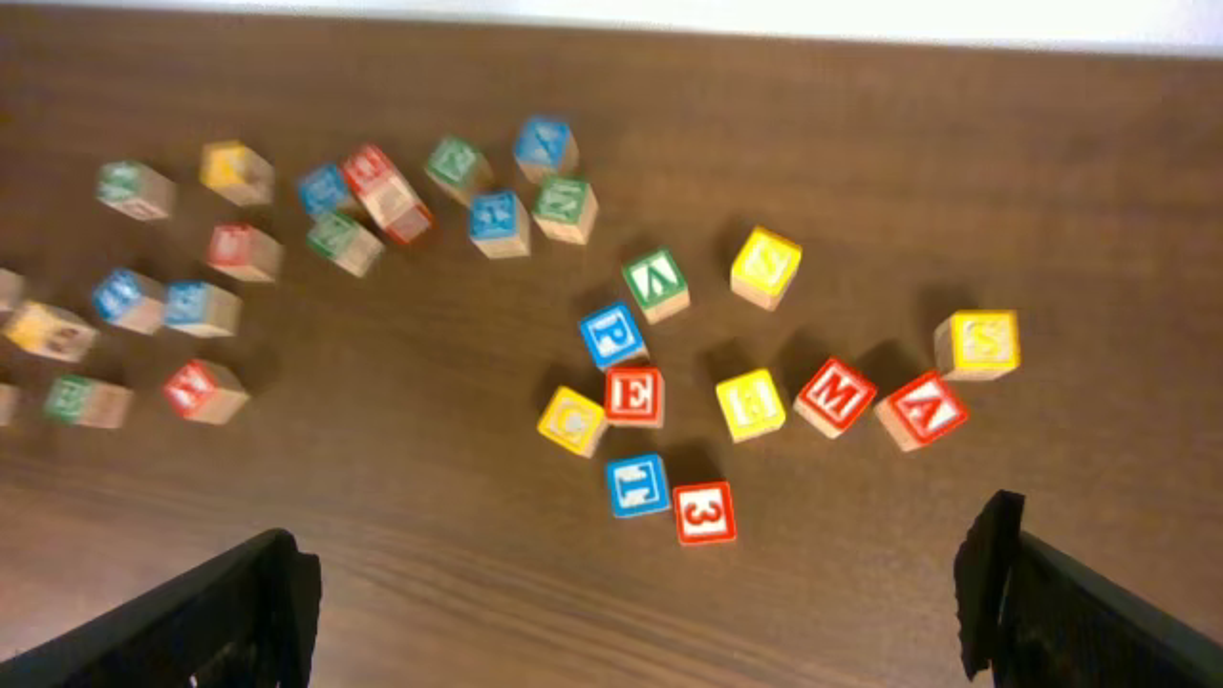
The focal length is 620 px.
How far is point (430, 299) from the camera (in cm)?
42.9
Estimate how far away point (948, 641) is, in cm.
32.3
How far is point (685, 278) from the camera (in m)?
0.401
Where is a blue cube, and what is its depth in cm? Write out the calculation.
Pixel: (541, 146)
Edges: (514, 156), (572, 137)
Size in the image = √((572 - 514)² + (156 - 137)²) = 61 px
Real size ≈ 4.0 cm
Distance from the camera = focal length × real size / size in the image = 620 × 4.0 / 61 = 40.7 cm
